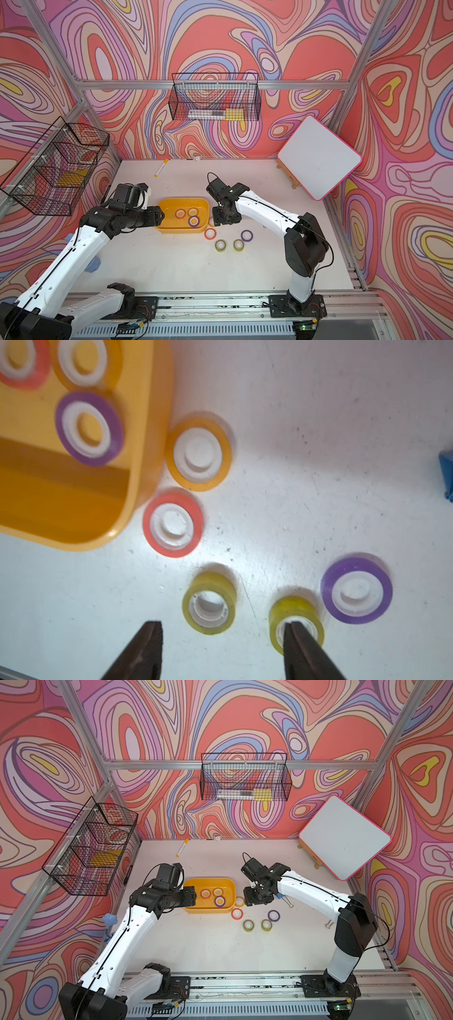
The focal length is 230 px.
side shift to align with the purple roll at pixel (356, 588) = right 4.3 inches
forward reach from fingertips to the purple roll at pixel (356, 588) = 3.4 inches
